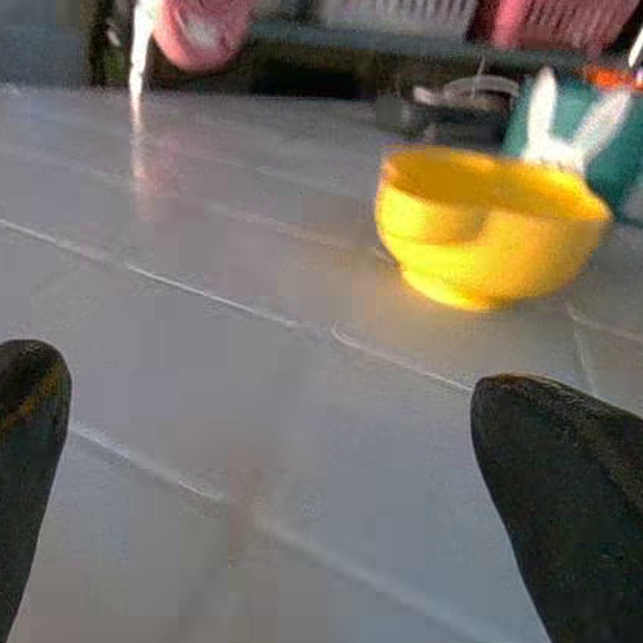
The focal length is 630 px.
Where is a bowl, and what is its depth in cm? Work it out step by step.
Position in the image: (483, 230)
Edge pixels: (375, 212), (589, 253)
Size in pixels = sqrt((589 - 375)^2 + (253 - 212)^2) = 218 px
Physical size ≈ 9.2 cm
Distance = focal length * physical size / size in pixels = 630 * 9.2 / 218 = 26.6 cm
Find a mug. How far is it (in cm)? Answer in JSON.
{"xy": [600, 133], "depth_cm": 33.0}
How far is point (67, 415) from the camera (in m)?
0.101
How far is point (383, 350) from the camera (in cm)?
25.2
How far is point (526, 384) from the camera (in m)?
0.092
